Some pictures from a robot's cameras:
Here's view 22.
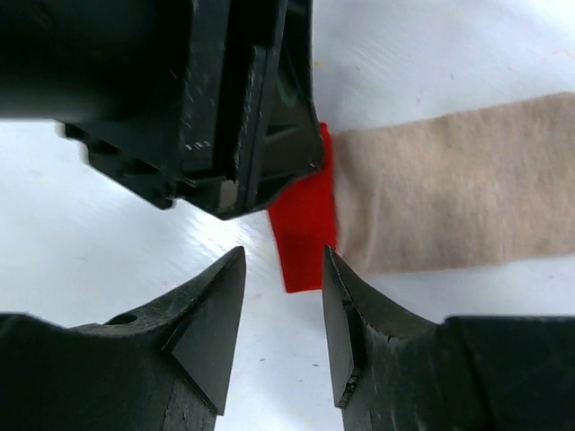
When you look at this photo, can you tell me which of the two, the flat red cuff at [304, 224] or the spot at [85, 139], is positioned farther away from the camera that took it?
flat red cuff at [304, 224]
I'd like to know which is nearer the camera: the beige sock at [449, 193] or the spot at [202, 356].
spot at [202, 356]
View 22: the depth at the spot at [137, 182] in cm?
10.9
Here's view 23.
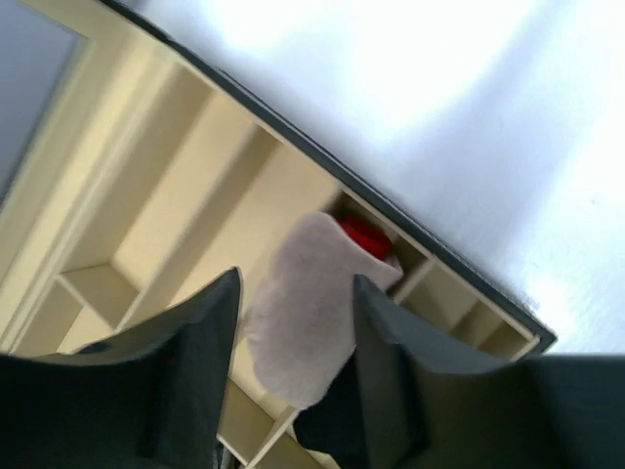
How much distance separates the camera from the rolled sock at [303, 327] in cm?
19.0
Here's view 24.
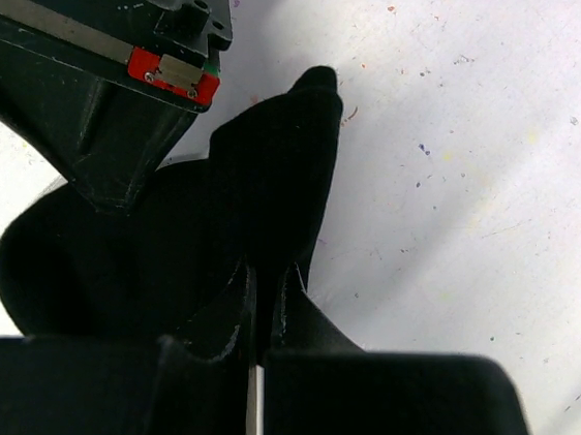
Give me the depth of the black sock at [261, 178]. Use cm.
14.9
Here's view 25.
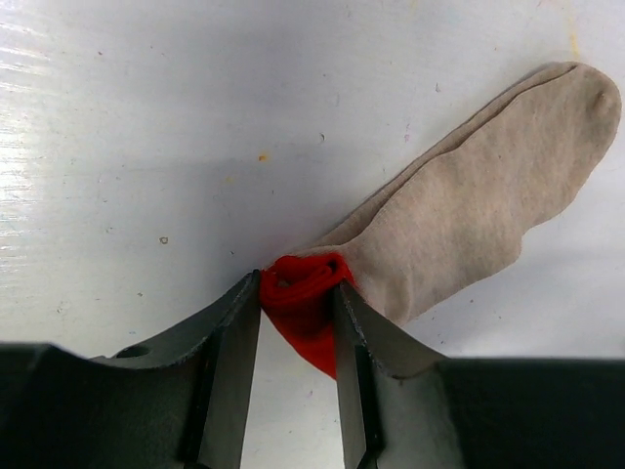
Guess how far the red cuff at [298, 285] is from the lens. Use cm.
14.1
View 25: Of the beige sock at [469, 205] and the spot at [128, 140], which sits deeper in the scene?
beige sock at [469, 205]
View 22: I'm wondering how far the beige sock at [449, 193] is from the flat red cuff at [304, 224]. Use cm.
8.0
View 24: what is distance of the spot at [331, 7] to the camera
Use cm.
17.5
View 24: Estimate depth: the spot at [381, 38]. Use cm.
17.8
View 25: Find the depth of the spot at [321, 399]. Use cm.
21.1
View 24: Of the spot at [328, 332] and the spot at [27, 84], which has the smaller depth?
spot at [328, 332]
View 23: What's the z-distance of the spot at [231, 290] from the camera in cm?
13.0
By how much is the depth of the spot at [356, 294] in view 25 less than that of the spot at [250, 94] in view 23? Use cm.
13.4
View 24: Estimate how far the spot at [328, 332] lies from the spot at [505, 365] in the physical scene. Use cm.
15.8
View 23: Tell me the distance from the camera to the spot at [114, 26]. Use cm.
20.4
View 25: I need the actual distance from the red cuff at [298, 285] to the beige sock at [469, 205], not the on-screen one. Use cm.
9.1
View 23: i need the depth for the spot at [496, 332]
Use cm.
21.4
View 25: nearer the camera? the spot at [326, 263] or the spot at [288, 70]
spot at [288, 70]
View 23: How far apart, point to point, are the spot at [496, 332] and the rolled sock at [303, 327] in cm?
11.1
